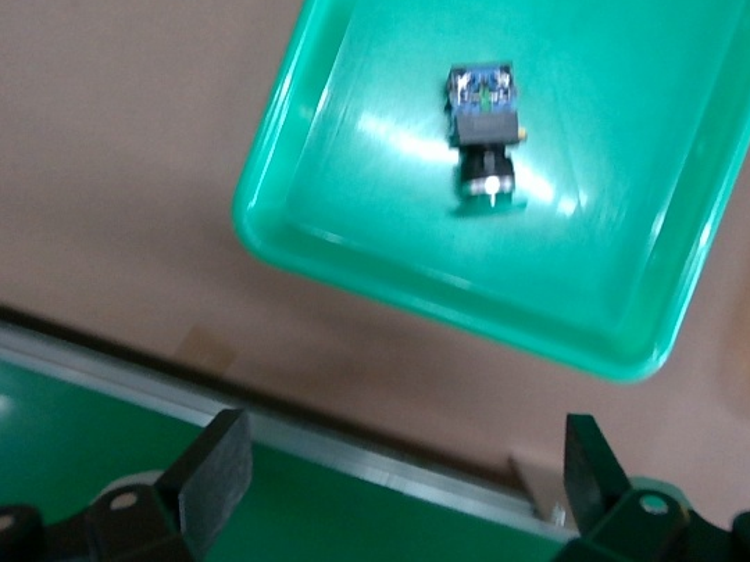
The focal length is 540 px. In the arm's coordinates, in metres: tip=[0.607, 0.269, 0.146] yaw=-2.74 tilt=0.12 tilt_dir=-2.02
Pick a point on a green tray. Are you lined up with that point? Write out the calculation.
Green tray: pixel (640, 13)
Going straight down, the gripper lands at: (404, 324)
Error right in the image: about 0.140 m
Error up in the image: about 0.179 m
Image right, in the arm's axes = (cos(yaw), sin(yaw)) = (cos(-2.74), sin(-2.74)) = (-0.920, -0.391)
Image up, in the arm's axes = (-sin(yaw), cos(yaw)) = (0.391, -0.920)
Move = error right * image right + error up * image up = 0.140 * (-0.920, -0.391) + 0.179 * (0.391, -0.920) = (-0.059, -0.219) m
New position = tip + move = (0.607, 0.269) + (-0.059, -0.219) = (0.548, 0.050) m
Length of the move = sqrt((-0.059)^2 + (-0.219)^2) = 0.227 m
Lined up (within 0.02 m)? 0.227 >= 0.02, so no
